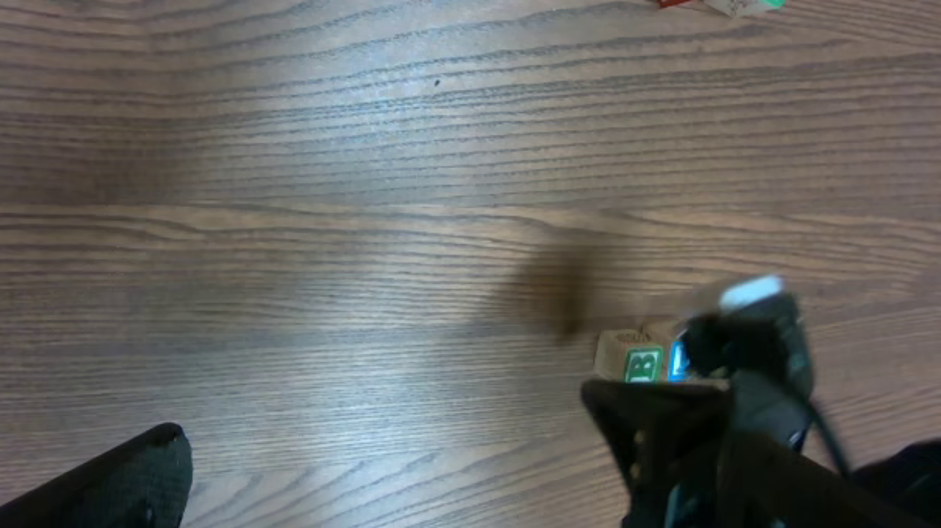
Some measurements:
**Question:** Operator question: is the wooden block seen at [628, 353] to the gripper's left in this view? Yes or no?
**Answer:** No.

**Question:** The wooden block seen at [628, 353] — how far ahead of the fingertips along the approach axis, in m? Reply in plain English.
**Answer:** To be level with the wooden block seen at [628, 353], the gripper must still advance 0.203 m.

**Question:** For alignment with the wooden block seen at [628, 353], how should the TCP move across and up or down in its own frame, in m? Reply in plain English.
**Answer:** To center the wooden block seen at [628, 353] on the tool axis, the gripper moves 0.120 m right and 0.119 m down.

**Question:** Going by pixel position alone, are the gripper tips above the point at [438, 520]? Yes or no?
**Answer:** Yes.

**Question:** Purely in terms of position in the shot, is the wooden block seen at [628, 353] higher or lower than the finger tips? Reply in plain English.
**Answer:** In the shot, the wooden block seen at [628, 353] appears higher than the finger tips.

